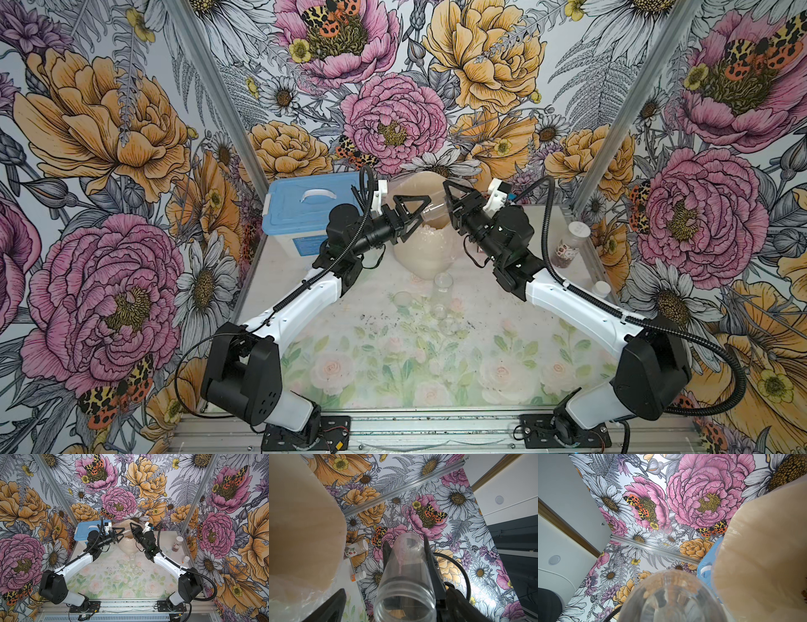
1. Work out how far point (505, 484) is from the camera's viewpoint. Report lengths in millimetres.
1664 mm
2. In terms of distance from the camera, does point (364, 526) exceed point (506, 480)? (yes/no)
No
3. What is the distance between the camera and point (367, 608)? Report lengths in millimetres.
732 mm
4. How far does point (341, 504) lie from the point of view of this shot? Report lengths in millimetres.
651 mm
